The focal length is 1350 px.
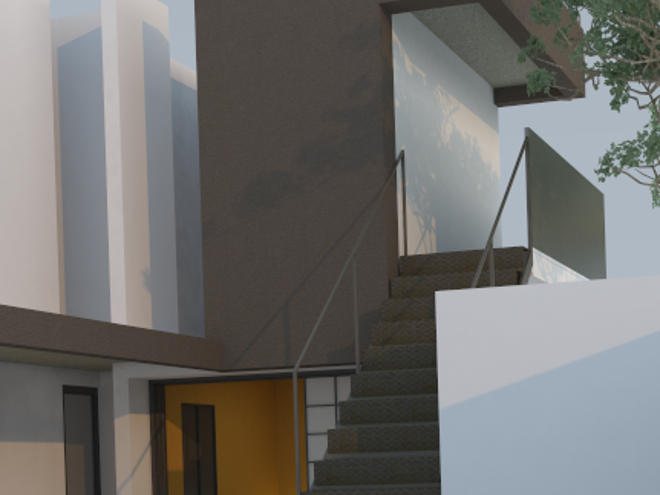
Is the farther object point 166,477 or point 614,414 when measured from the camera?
point 166,477

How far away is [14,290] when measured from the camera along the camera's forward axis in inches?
504

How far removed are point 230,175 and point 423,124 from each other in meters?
1.88

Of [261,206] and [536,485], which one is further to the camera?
[261,206]

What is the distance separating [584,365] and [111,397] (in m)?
6.47

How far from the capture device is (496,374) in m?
8.92

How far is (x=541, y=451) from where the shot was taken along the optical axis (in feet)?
28.6

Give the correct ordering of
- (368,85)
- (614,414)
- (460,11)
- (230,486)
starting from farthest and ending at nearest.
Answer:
(230,486), (460,11), (368,85), (614,414)

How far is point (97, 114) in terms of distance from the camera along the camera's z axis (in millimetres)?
14318

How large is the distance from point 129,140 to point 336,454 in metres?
4.58

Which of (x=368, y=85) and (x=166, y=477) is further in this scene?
(x=166, y=477)

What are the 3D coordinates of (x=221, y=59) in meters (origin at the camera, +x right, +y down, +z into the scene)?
(-0.94, -1.63, 12.53)

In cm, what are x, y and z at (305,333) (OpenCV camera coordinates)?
(-21, 74, 1185)

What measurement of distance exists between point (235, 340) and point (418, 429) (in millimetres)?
2778

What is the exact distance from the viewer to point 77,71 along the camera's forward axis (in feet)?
47.5

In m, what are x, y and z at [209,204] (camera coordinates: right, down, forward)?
(-1.06, -0.36, 12.39)

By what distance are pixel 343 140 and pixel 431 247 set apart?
1.46 meters

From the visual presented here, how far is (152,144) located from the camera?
45.1 ft

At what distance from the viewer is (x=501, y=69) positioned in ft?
47.6

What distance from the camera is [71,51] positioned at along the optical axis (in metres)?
14.5

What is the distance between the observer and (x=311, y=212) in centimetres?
1199

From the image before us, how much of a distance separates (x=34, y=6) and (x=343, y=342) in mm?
4603

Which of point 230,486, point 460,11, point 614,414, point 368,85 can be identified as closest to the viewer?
point 614,414
